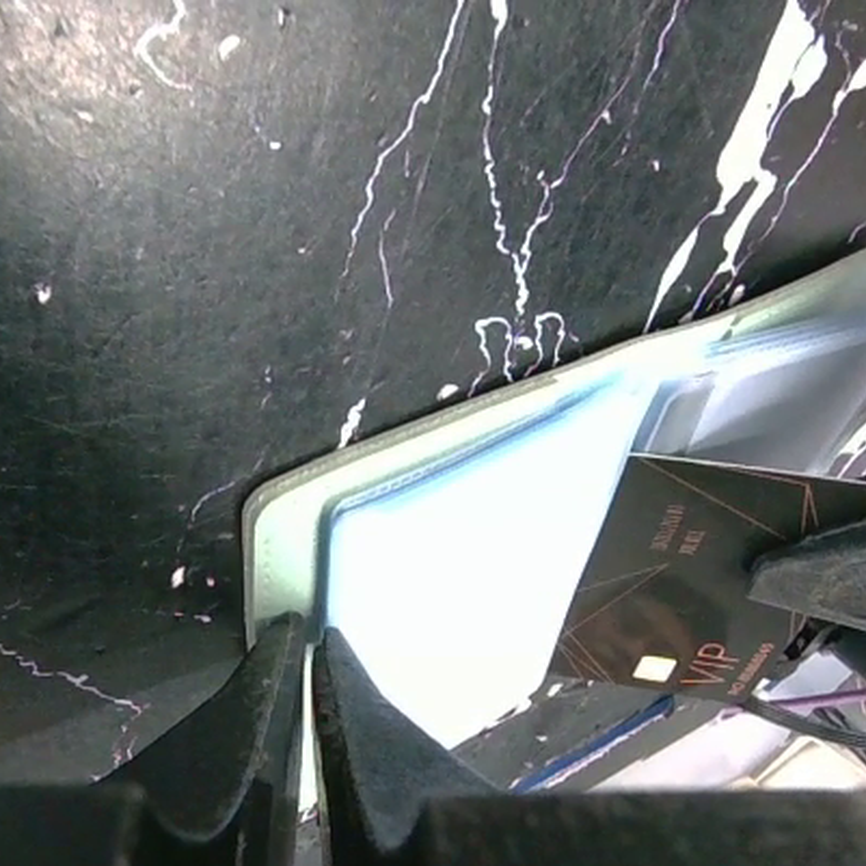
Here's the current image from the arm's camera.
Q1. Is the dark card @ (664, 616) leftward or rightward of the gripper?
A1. It's right for the dark card @ (664, 616).

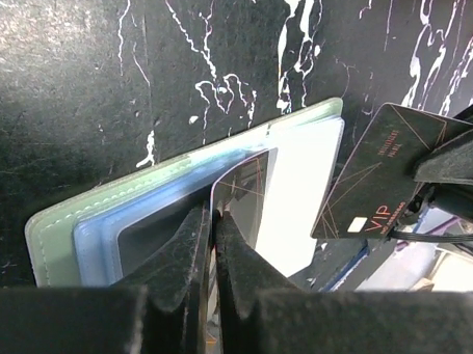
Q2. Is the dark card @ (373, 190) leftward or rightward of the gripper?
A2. It's right for the dark card @ (373, 190).

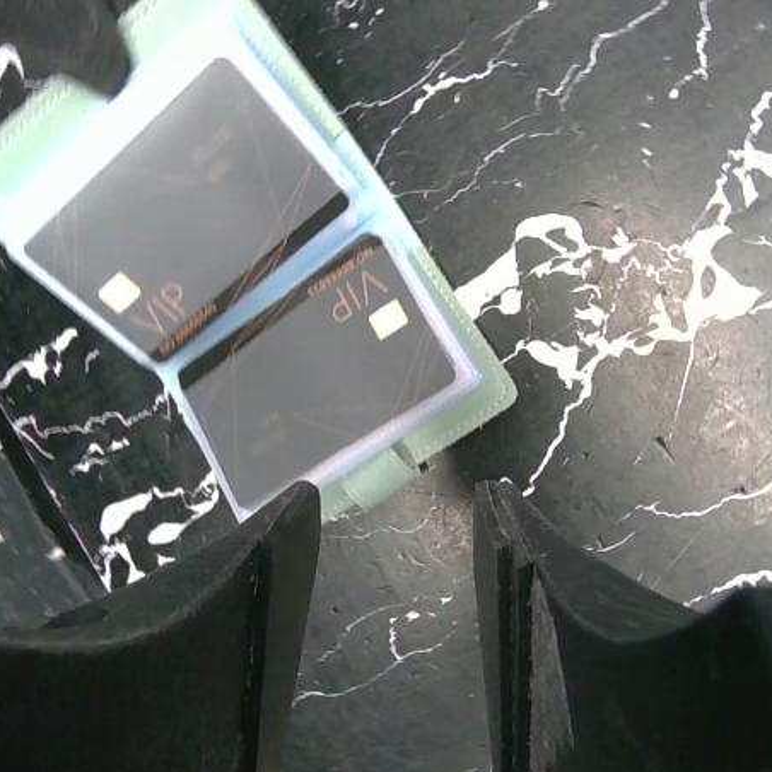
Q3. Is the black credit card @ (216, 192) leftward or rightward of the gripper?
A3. It's left for the black credit card @ (216, 192).

